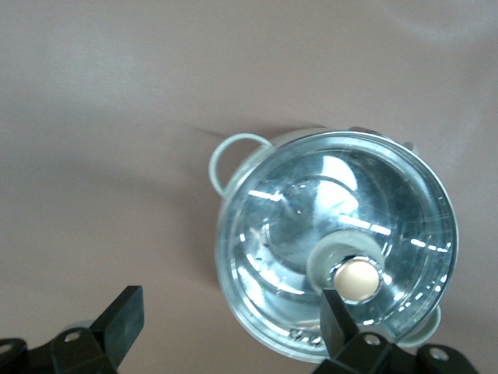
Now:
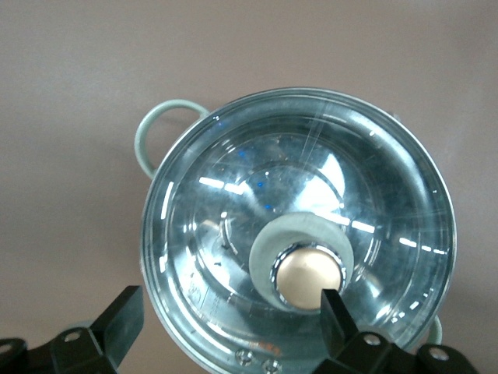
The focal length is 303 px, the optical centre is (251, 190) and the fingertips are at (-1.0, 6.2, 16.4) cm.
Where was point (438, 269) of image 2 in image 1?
[440, 265]
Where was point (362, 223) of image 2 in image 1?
[380, 226]
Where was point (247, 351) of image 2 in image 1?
[297, 329]
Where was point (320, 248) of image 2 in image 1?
[365, 258]
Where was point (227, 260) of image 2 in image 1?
[267, 256]
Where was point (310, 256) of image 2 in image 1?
[358, 265]
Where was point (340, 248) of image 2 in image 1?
[375, 256]
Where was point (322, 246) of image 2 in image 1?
[366, 257]
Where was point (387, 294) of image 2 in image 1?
[399, 285]
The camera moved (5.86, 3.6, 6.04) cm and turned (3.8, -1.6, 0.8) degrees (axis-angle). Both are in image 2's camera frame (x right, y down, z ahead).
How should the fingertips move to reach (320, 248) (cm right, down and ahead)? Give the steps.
In image 1: (365, 258)
Lens distortion: small
Without the rotation = (365, 258) rotated by (-3.8, 1.6, -0.8) degrees = (378, 279)
Disparity in x = 378 − 320 = 58 px
Pixels from centre = 378 − 251 = 127 px
Depth = (focal length × move right − pixels from centre × move ahead) / disparity = (303 × 5.86 − 127 × 6.04) / 58 = (1775.58 − 767.08) / 58 = 1008.5 / 58 = 17.4 cm
Right of the camera = (x − centre x) × depth / focal length = (320 − 251) × 17.4 / 303 = 4.0 cm
Down from the camera = (y − centre y) × depth / focal length = (248 − 190) × 17.4 / 303 = 3.3 cm
From the fingertips = (right, down, depth) − fingertips = (4.0, 3.3, 17.4) − (-1.0, 6.2, 16.4) = (5.0, -2.9, 1.0) cm
Between the fingers? no
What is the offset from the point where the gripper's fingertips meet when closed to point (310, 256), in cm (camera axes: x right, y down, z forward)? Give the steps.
In image 1: (358, 265)
Lens distortion: small
Without the rotation = (358, 265) rotated by (-3.8, 1.6, -0.8) degrees = (371, 286)
Disparity in x = 371 − 310 = 61 px
Pixels from centre = 371 − 251 = 120 px
Depth = (focal length × move right − pixels from centre × move ahead) / disparity = (303 × 5.86 − 120 × 6.04) / 61 = (1775.58 − 724.8) / 61 = 1050.78 / 61 = 17.2 cm
Right of the camera = (x − centre x) × depth / focal length = (310 − 251) × 17.2 / 303 = 3.3 cm
Down from the camera = (y − centre y) × depth / focal length = (256 − 190) × 17.2 / 303 = 3.7 cm
From the fingertips = (right, down, depth) − fingertips = (3.3, 3.7, 17.2) − (-1.0, 6.2, 16.4) = (4.3, -2.5, 0.8) cm
Between the fingers? no
